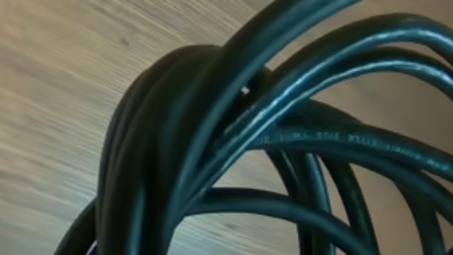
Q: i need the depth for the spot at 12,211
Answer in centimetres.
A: 27.0 centimetres
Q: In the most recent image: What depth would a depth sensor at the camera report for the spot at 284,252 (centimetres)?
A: 41.8 centimetres
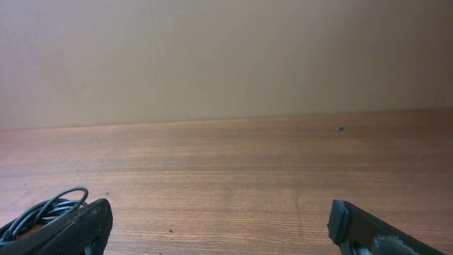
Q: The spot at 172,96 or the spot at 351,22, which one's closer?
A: the spot at 351,22
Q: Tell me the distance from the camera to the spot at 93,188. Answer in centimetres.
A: 41.5 centimetres
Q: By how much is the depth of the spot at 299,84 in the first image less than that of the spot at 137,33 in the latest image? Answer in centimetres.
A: 45.2 centimetres
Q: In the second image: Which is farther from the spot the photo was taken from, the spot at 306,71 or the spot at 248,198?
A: the spot at 306,71
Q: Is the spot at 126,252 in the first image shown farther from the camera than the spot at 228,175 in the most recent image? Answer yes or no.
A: no
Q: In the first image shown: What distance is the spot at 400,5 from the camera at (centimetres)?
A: 45.7 centimetres
